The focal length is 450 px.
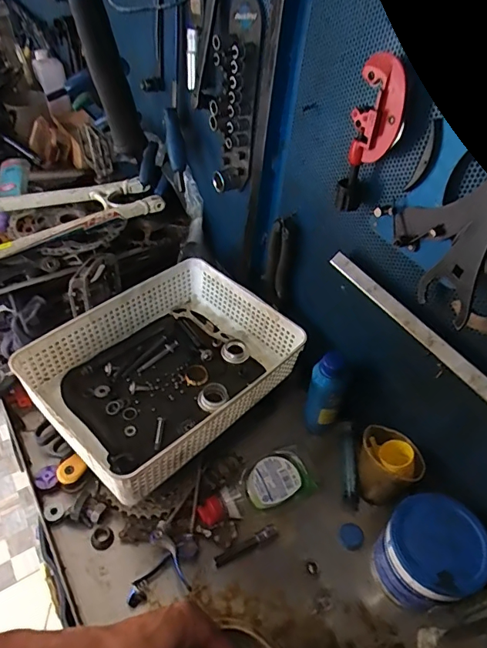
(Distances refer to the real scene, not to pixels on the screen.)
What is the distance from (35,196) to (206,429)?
54.2 cm

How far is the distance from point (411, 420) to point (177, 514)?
31.5 cm

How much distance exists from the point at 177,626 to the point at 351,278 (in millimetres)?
382

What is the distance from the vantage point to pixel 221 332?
0.76 m

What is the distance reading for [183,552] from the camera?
0.52m

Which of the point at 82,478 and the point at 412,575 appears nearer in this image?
the point at 412,575

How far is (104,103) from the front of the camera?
0.52 m

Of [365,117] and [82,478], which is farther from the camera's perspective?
[82,478]

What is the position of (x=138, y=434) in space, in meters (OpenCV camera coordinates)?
(-0.138, 0.145, 0.596)

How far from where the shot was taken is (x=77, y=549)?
54.2cm

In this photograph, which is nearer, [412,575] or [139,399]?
[412,575]

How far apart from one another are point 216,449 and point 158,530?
0.447 feet

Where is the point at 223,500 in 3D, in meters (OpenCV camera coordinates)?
(-0.025, 0.220, 0.566)

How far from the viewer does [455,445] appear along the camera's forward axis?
0.53m

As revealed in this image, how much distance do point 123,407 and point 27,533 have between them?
0.97m

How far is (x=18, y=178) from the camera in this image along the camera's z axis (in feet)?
2.81

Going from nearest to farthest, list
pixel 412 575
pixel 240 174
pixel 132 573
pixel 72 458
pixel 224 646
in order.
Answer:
pixel 224 646 → pixel 412 575 → pixel 132 573 → pixel 72 458 → pixel 240 174

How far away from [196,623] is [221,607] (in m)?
0.14

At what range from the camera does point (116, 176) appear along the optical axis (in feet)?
2.94

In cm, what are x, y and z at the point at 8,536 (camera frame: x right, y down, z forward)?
(-67.5, 61.3, 130.7)

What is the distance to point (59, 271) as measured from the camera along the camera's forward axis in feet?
2.39

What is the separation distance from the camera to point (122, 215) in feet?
2.57

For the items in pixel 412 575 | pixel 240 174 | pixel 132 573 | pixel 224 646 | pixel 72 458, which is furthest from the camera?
pixel 240 174
